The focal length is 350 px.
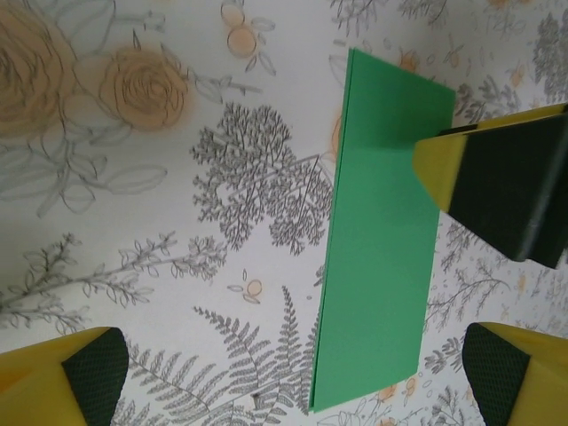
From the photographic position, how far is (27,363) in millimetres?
71

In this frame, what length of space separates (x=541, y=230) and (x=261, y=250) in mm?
115

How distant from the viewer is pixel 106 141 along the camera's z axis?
0.112m

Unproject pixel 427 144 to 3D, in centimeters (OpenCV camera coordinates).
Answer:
(6.8, -3.3, 16.6)

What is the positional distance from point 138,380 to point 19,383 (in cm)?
7.4

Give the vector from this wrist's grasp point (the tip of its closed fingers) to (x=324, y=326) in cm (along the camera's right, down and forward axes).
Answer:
(1.8, 2.6, 9.0)

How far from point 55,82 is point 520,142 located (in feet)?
0.526

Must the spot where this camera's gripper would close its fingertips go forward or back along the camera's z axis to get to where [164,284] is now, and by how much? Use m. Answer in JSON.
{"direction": "forward", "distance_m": 0.037}

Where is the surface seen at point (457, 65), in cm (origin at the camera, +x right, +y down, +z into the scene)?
(11.0, -9.5, 22.0)

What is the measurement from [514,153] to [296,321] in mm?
120

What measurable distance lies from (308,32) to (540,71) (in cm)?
25.3

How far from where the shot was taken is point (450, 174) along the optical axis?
15.0cm

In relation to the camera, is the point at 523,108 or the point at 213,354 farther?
the point at 523,108

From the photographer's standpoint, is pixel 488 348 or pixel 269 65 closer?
pixel 488 348

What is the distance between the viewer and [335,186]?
0.174 meters

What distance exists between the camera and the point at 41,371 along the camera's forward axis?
67 mm

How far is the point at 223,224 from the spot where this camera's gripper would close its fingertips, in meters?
0.062

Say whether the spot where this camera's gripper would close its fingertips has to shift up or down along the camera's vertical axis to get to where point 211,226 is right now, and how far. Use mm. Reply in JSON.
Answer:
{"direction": "up", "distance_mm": 29}

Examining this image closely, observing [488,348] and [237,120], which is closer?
[488,348]

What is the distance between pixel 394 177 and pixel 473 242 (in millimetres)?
115

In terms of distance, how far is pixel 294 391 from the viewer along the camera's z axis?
17.8 centimetres

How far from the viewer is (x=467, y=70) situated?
8.94 inches

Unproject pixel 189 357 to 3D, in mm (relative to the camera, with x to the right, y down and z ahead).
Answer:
(-40, 59, 141)

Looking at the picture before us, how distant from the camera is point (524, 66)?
0.898 ft

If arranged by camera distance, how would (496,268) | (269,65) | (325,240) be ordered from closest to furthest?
(269,65) < (325,240) < (496,268)

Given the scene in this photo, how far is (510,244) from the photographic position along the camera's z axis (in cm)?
13.9

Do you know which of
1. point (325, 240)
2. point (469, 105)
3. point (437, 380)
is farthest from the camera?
point (437, 380)
